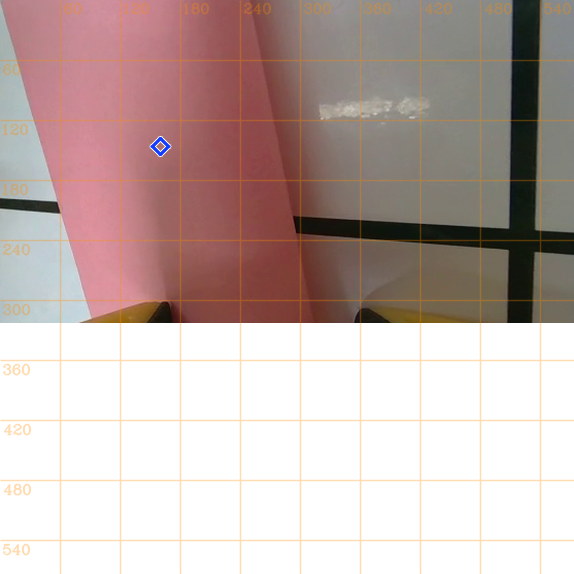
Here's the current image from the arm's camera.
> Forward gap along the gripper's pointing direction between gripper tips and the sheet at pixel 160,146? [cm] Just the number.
0.8
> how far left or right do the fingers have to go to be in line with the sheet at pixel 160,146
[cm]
left: 2.3
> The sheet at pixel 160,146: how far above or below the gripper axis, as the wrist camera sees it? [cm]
up: 4.0
